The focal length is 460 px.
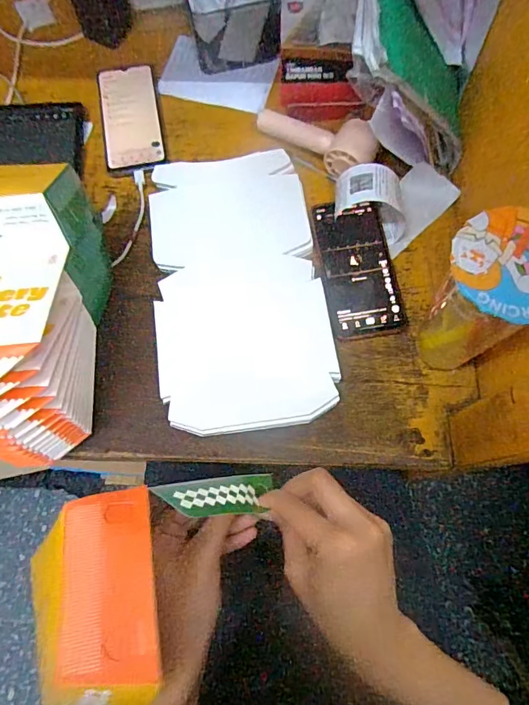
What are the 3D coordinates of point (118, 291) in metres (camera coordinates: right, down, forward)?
(-0.163, -0.068, 0.511)

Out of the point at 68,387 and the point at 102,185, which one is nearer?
the point at 68,387

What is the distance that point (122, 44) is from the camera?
618 mm

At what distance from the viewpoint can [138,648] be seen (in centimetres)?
22.5

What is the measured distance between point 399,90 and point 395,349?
253 millimetres

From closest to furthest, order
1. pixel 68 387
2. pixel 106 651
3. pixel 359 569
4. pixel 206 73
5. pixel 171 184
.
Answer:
pixel 106 651
pixel 359 569
pixel 68 387
pixel 171 184
pixel 206 73

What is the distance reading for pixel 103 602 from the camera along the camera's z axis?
0.231 metres

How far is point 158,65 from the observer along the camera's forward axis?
607mm

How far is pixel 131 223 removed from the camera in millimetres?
547

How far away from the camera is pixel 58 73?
60.4 centimetres

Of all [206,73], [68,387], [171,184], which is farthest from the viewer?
[206,73]

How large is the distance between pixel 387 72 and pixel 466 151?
6.31 inches

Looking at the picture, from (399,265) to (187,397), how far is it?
10.93 inches

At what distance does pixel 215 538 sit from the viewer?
12.53 inches

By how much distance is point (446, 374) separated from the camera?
473 millimetres

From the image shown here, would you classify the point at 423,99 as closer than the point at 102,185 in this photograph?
Yes

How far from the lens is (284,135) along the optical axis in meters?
0.564

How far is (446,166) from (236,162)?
9.88 inches

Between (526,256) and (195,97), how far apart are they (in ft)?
1.551

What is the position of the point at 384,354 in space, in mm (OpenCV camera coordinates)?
(127, 2, 482)

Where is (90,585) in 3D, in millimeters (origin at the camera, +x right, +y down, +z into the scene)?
(-90, 121, 235)

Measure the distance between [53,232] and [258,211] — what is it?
0.239 metres

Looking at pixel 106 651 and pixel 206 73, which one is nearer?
pixel 106 651
